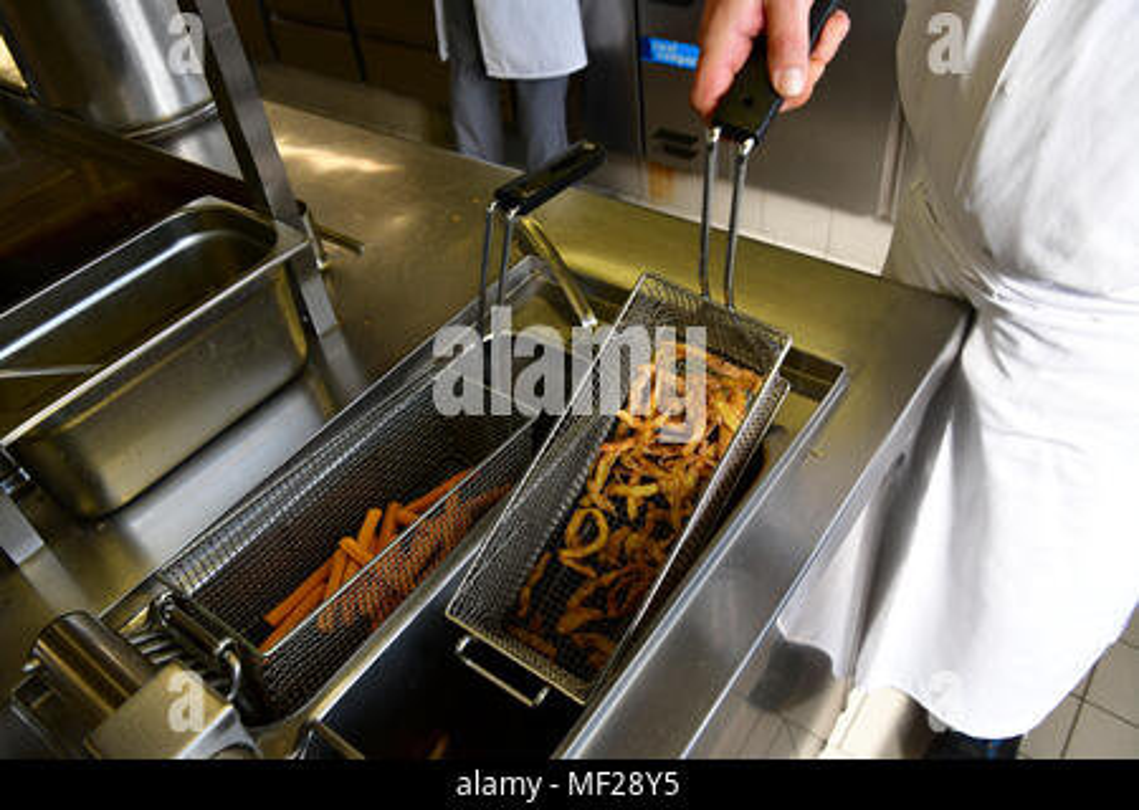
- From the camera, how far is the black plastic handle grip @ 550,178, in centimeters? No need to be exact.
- About 78 cm.
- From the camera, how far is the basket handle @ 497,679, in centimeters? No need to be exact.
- About 71 cm.
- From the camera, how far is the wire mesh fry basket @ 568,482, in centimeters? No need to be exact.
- About 79 cm.
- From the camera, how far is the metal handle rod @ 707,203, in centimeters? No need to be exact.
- About 75 cm.
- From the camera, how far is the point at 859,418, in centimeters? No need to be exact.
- About 80 cm.
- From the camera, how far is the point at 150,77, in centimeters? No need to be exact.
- About 116 cm.
